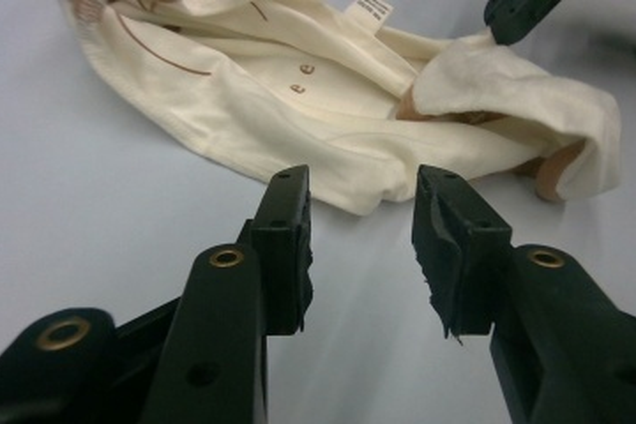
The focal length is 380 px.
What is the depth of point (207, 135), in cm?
18.5
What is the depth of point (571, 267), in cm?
7.1
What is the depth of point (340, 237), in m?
0.166
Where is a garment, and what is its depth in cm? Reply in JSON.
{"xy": [315, 113], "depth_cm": 19.9}
